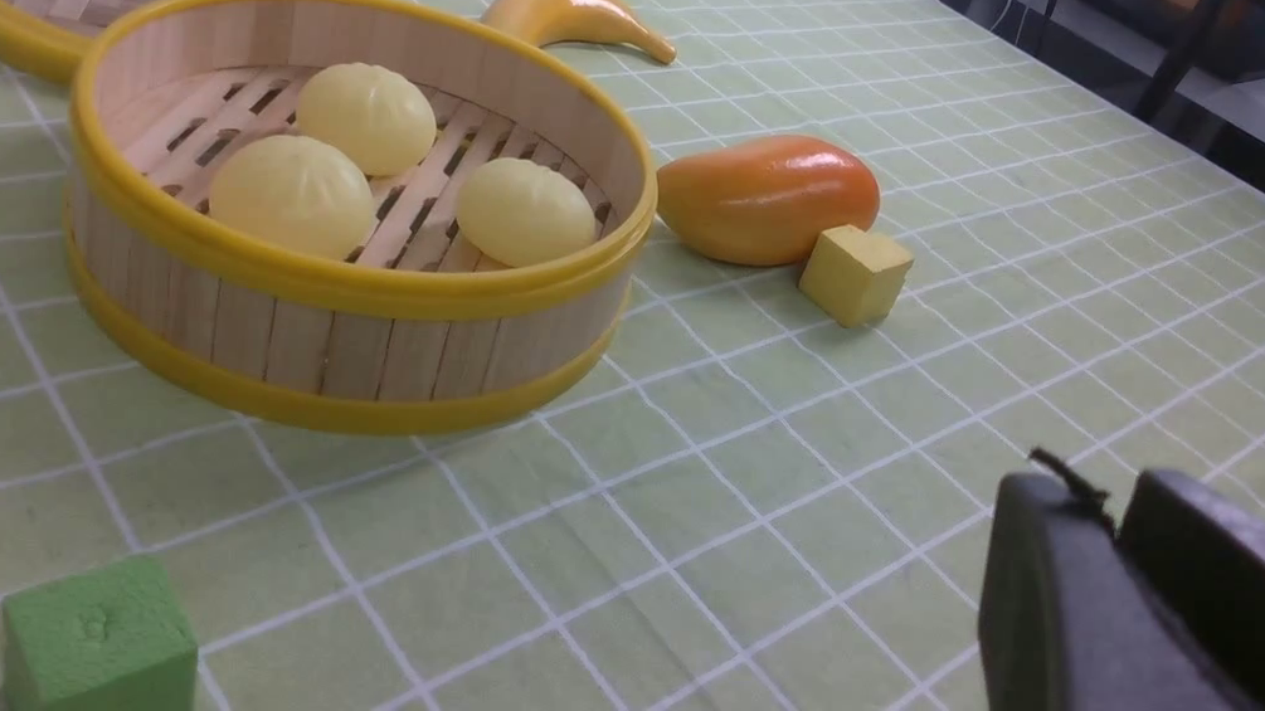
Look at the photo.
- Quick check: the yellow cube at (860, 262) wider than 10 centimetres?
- no
